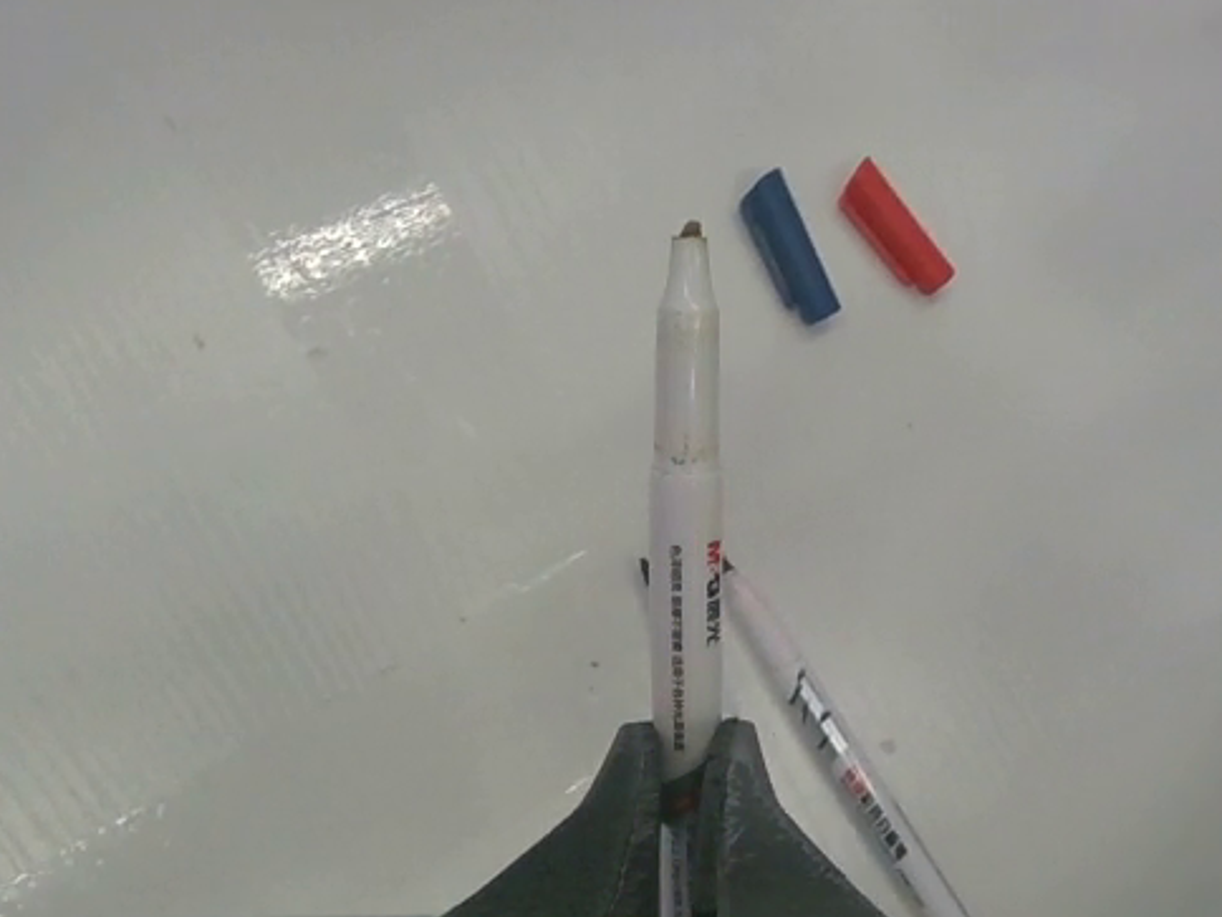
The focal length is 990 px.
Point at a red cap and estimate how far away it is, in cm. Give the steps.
Position in the image: (897, 226)
Edge pixels: (851, 178), (941, 291)
Size in the image = √((941 - 851)² + (291 - 178)²) = 144 px
Actual size ≈ 4.1 cm
Distance from the camera = focal length · actual size / size in the image = 990 · 4.1 / 144 = 28.2 cm
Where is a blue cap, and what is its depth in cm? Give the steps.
Position in the image: (791, 243)
Edge pixels: (756, 182), (817, 321)
Size in the image = √((817 - 756)² + (321 - 182)²) = 152 px
Actual size ≈ 4.0 cm
Distance from the camera = focal length · actual size / size in the image = 990 · 4.0 / 152 = 26.1 cm
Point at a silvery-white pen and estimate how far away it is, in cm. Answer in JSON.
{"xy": [682, 471], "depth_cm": 13.0}
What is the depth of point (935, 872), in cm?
26.8
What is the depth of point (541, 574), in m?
0.24
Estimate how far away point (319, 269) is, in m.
0.23
